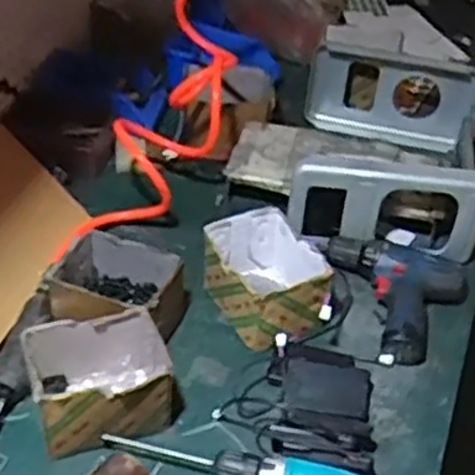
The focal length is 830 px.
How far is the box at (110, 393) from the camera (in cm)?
91.3
